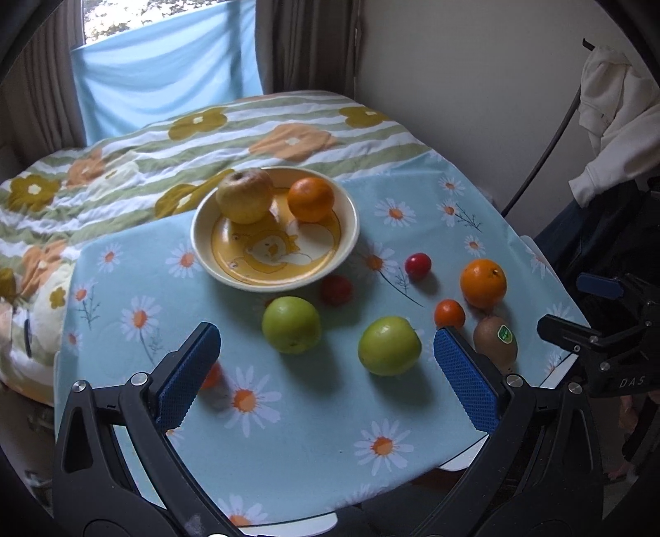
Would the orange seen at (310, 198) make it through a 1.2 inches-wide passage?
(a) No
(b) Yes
(a)
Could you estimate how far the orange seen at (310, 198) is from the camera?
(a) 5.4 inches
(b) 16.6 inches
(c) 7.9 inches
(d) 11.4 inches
(d)
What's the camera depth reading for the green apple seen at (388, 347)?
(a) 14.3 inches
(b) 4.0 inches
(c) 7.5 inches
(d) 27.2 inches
(c)
